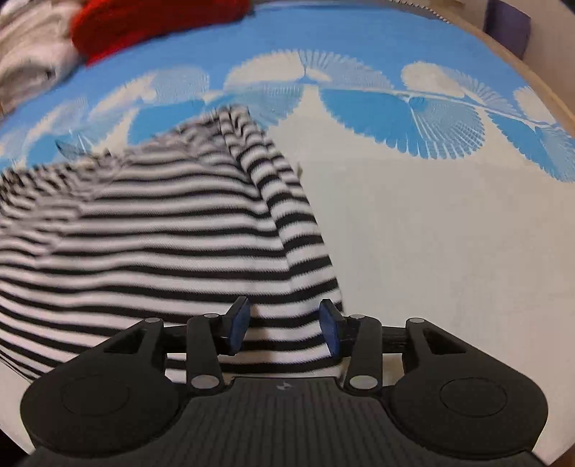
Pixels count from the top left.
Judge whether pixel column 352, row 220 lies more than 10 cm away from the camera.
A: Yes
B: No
A
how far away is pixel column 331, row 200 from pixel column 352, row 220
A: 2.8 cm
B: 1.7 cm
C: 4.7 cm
A
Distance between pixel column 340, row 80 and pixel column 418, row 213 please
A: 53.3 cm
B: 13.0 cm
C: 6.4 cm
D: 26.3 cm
D
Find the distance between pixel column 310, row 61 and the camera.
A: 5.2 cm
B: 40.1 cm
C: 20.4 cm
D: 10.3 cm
B
